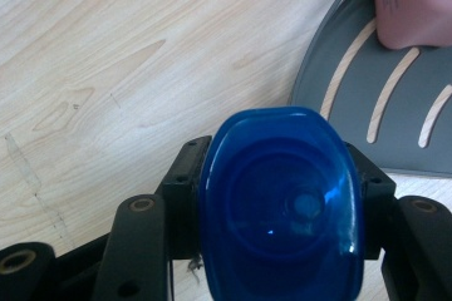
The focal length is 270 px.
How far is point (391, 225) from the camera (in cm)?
7.4
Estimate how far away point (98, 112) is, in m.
0.225
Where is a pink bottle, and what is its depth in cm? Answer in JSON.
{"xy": [416, 21], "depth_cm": 17.2}
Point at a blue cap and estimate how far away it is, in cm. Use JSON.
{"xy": [280, 215], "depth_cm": 7.3}
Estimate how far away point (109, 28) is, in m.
0.230
